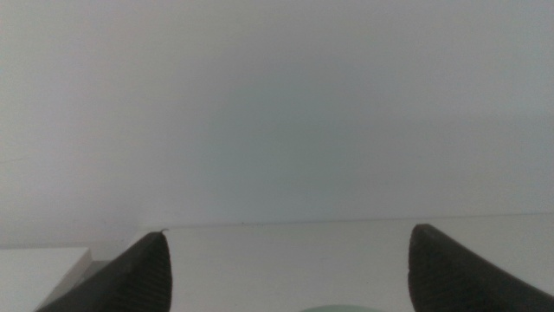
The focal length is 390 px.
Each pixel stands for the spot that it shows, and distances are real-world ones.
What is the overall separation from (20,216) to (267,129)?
433 millimetres

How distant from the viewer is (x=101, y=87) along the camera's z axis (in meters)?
0.59

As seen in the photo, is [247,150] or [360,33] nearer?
[360,33]

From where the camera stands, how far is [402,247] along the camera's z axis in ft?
1.87

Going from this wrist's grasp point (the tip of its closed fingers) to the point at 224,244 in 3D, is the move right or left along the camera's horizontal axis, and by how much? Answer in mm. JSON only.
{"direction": "left", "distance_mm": 90}

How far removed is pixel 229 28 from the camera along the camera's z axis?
0.57 m

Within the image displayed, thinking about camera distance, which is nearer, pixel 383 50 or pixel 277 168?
pixel 383 50

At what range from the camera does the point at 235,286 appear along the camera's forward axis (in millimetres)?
486

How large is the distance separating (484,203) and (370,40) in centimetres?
33.5

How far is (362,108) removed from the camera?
60.8cm

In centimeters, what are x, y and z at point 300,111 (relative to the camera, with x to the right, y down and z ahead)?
(3.0, -7.2, 60.7)

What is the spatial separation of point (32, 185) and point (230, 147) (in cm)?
32.5

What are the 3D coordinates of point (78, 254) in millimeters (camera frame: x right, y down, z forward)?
(-296, 141, 574)

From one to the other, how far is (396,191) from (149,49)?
447mm

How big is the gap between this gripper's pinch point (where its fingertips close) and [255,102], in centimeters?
49.8

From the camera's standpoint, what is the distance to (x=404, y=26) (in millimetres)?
573

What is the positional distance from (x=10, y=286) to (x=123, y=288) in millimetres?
532

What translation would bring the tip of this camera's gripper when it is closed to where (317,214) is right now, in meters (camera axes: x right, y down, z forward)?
(0.057, 0.067, 0.541)

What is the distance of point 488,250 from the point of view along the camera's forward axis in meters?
0.55

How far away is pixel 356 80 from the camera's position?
595 millimetres

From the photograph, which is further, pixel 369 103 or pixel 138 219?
pixel 138 219

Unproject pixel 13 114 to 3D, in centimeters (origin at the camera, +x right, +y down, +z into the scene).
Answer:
(-40.7, -6.5, 59.7)

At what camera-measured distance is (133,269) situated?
9.3cm

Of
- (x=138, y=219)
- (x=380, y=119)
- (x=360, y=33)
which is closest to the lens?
(x=360, y=33)

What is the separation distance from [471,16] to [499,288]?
1.934ft

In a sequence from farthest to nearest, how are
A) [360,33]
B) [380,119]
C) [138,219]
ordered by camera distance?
[138,219] > [380,119] > [360,33]

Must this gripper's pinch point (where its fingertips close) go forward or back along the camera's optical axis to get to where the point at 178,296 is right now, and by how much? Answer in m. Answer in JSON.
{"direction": "forward", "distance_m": 0.350}
